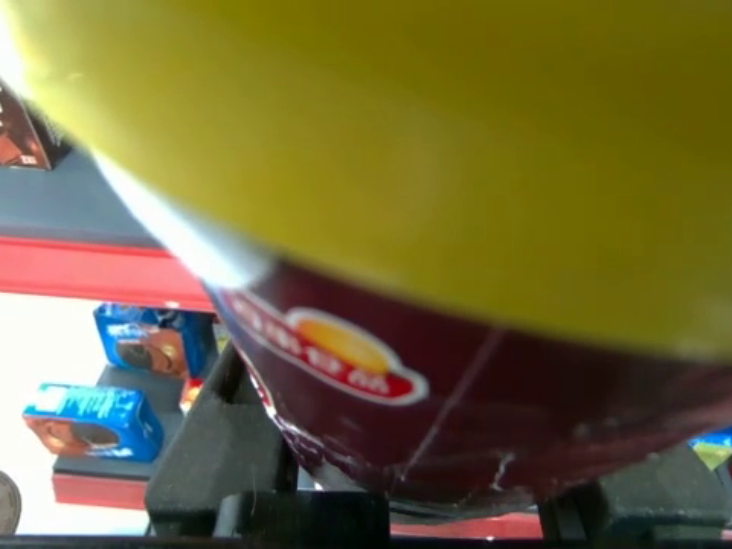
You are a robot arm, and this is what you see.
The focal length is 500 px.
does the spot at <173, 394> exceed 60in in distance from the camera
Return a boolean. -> false
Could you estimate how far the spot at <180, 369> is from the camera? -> 69.2cm
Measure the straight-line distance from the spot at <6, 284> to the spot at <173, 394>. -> 38.0cm
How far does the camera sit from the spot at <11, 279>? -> 33.9cm
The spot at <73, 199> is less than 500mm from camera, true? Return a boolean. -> true
